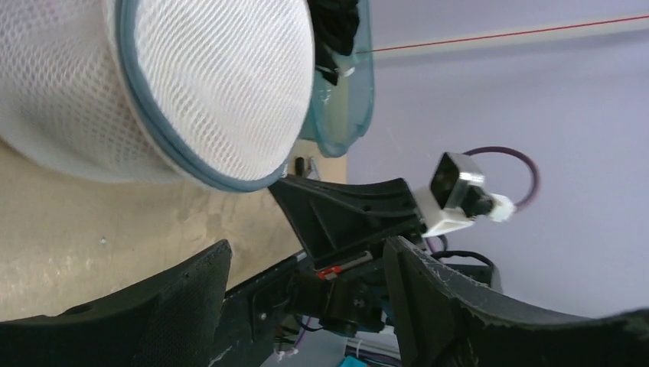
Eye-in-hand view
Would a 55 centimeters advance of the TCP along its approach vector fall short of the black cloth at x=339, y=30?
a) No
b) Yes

a

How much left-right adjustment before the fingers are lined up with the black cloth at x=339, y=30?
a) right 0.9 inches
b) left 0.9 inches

a

